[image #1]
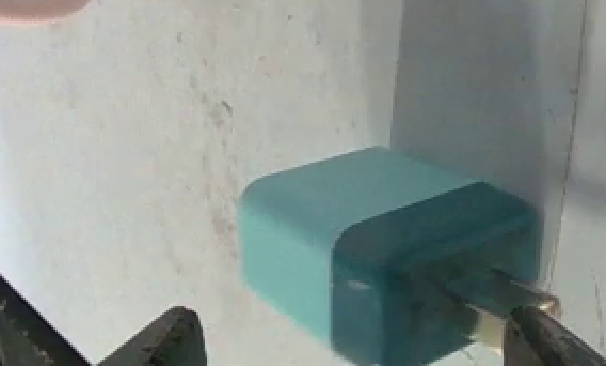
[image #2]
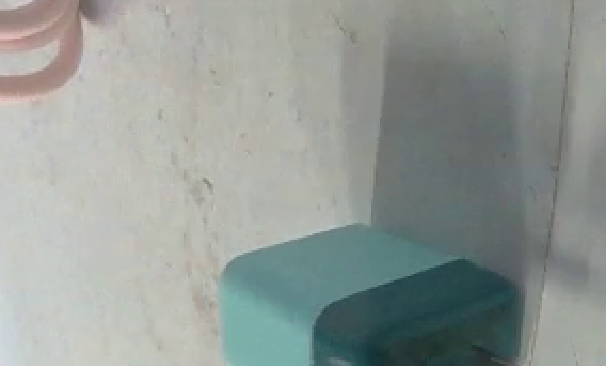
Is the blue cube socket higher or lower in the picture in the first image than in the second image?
Higher.
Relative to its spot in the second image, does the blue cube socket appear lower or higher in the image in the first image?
Higher.
